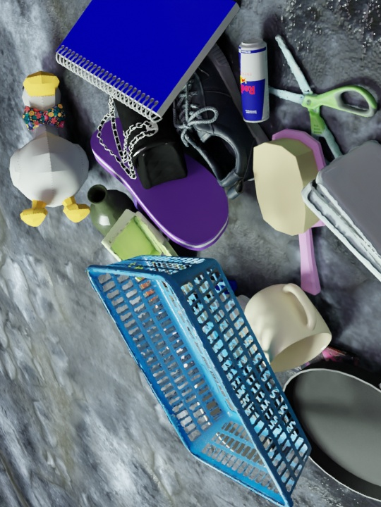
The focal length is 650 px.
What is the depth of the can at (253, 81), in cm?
77.8
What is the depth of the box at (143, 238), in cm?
102.0
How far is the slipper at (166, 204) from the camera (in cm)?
97.3
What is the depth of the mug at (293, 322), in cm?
87.4
